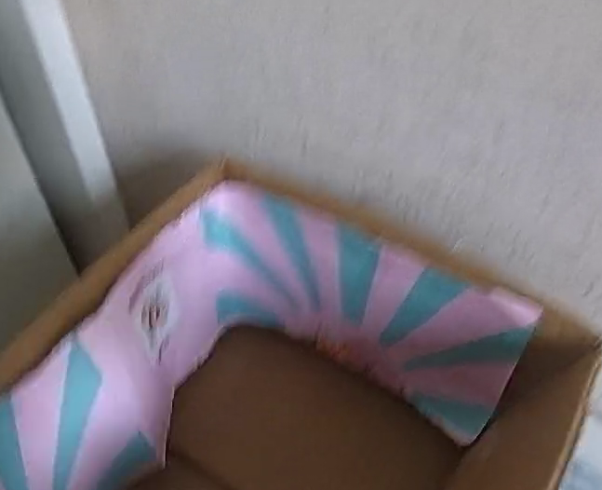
From the camera's viewpoint, the farther of the point at (564,296) and the point at (419,433) is the point at (419,433).
The point at (402,279) is at a depth of 23 cm.
The depth of the point at (402,460) is 25 cm.
The distance from the camera to the point at (381,409) comes out to 26 cm.
Looking through the camera, the point at (291,132) is about 25 cm away.
Measured in 3D, the distance from the point at (564,296) to the point at (450,461) is 9 cm.
From where the picture was taken, the point at (450,461) is about 25 cm away.
